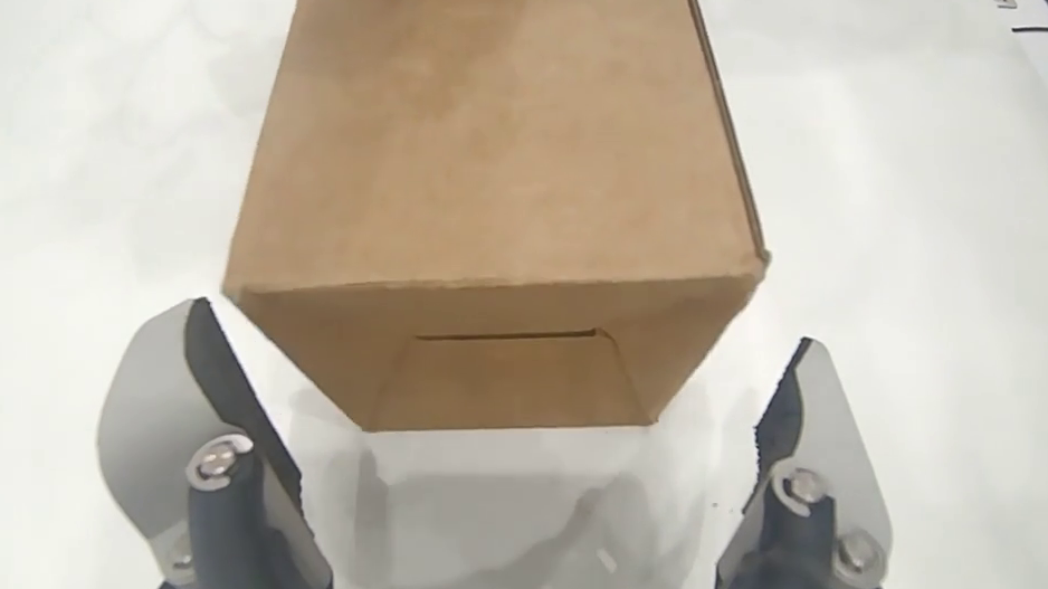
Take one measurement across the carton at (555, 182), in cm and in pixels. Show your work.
Actual size ≈ 8.4 cm
Opposite edges: (244, 201), (744, 171)
Apparent size = √((744 - 244)² + (201 - 171)²) = 501 px
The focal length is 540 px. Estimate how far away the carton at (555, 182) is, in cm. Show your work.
Distance = focal length · actual size / apparent size = 540 · 8.4 / 501 = 9.1 cm
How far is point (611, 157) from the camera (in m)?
0.093
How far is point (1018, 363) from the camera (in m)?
0.158
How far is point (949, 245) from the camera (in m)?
0.179
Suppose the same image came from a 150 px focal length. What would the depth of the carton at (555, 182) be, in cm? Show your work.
Distance = focal length · actual size / apparent size = 150 · 8.4 / 501 = 2.5 cm
